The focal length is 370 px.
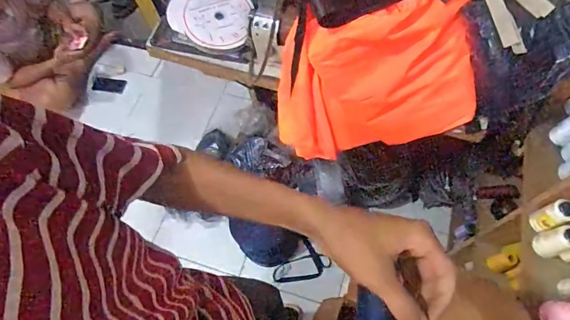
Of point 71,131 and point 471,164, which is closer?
point 71,131

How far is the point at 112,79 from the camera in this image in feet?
6.013

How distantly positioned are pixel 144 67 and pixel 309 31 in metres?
1.242

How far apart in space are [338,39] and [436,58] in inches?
8.95

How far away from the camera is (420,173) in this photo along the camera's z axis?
4.414 ft

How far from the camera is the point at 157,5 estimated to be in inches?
74.16

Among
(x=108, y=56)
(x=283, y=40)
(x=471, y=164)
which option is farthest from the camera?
(x=108, y=56)

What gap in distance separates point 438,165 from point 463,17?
63.9cm

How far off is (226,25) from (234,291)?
693 mm

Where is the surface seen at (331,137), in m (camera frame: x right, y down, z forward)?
(0.141, -0.068, 1.118)

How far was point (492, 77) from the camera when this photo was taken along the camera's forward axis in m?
0.826

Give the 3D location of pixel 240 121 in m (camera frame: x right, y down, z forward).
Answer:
(-0.182, -0.159, 1.551)

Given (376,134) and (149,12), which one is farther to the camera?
(149,12)

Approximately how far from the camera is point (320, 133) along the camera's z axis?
1.116 m

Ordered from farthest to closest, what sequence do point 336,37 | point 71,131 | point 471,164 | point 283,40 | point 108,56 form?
point 108,56 → point 471,164 → point 283,40 → point 336,37 → point 71,131

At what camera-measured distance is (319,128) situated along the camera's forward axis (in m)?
1.095

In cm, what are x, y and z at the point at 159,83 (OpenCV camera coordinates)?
(-61.5, -38.0, 187.3)

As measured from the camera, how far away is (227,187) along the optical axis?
1.259 feet

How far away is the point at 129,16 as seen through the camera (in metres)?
1.911

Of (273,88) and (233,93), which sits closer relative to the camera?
(273,88)

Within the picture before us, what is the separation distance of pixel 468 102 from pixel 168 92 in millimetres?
1462

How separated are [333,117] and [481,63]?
38.5 cm

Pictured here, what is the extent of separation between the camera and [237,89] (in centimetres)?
179.9
